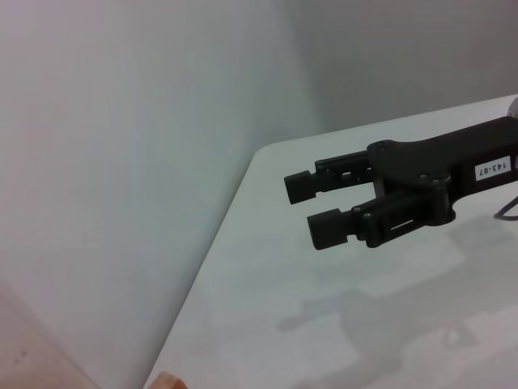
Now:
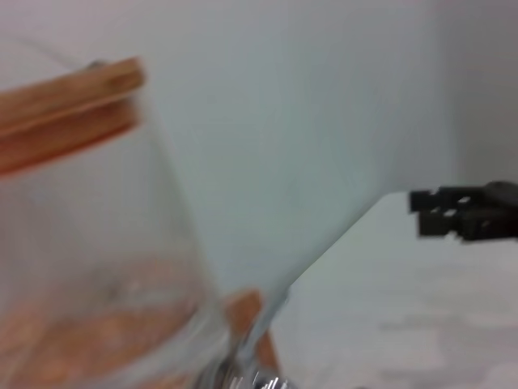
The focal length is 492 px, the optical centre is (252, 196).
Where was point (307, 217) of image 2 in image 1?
[186, 215]
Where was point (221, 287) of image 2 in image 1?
[109, 340]
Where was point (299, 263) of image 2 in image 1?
[191, 270]
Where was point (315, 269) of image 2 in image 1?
[212, 275]
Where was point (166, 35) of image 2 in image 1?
out of view
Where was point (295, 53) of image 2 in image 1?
[117, 22]
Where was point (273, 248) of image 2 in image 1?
[159, 266]
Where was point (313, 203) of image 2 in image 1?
[189, 196]
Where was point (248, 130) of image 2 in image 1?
[87, 138]
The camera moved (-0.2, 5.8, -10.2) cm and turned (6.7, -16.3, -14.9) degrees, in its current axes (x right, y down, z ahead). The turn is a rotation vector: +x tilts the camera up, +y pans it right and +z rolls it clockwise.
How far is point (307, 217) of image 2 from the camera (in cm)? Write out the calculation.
Match in image 1: (186, 215)
Lens distortion: small
With the camera's turn undone = (186, 215) rotated by (-6.7, 16.3, 14.9) degrees = (315, 273)
Shift in y = 273 - 217 = 56 px
Pixels from centre = 273 - 196 = 77 px
Depth = (focal length × move down - pixels from centre × move ahead) / shift = (492 × 5.8 - 77 × (-10.2)) / 56 = (2853.6 - (-785.4)) / 56 = 3639 / 56 = 65.0 cm
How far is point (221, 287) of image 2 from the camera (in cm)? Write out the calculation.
Match in image 1: (109, 340)
Lens distortion: small
With the camera's turn undone = (109, 340) rotated by (-6.7, 16.3, 14.9) degrees = (210, 372)
Shift in y = 372 - 287 = 85 px
Pixels from centre = 372 - 196 = 176 px
Depth = (focal length × move down - pixels from centre × move ahead) / shift = (492 × 5.8 - 176 × (-10.2)) / 85 = (2853.6 - (-1795.2)) / 85 = 4648.8 / 85 = 54.7 cm
